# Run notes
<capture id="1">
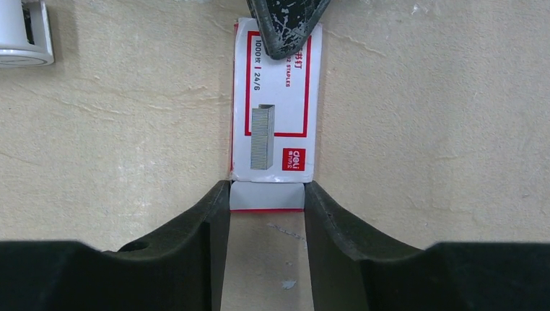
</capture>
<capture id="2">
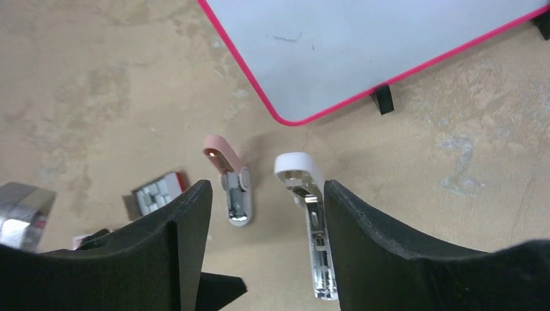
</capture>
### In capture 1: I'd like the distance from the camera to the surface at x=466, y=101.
Close to 15.7 centimetres.

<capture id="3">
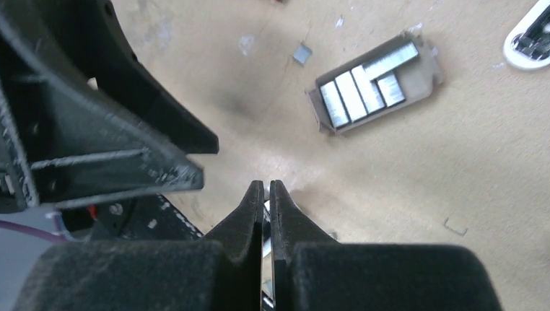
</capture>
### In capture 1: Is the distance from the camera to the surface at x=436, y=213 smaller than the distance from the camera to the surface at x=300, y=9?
no

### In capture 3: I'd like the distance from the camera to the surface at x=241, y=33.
Close to 28.0 centimetres.

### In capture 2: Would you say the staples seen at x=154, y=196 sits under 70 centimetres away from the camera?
yes

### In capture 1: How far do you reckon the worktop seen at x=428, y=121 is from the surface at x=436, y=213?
Somewhere around 4.9 centimetres.

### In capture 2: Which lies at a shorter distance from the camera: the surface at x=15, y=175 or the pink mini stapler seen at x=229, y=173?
Pretty sure it's the pink mini stapler seen at x=229, y=173.

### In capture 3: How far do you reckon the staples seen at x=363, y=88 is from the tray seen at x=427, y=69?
About 4.2 centimetres apart.

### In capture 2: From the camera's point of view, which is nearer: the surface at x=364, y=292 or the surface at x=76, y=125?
The surface at x=364, y=292.

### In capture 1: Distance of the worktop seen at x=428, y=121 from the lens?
Close to 15.7 centimetres.

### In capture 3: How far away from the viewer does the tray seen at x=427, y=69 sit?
20.5 centimetres, roughly.

